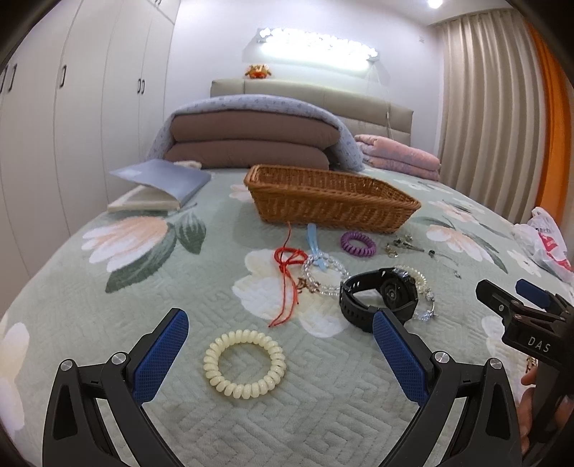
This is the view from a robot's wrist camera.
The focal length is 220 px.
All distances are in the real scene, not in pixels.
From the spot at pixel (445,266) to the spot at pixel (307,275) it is 23cm.
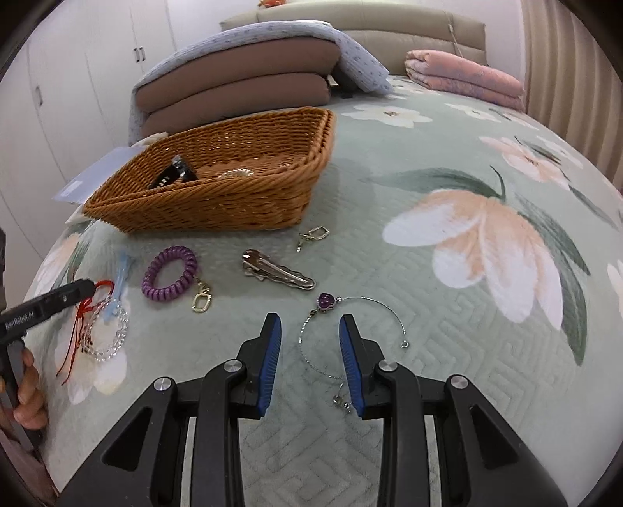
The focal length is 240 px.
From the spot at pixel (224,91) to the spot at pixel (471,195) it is 64cm.
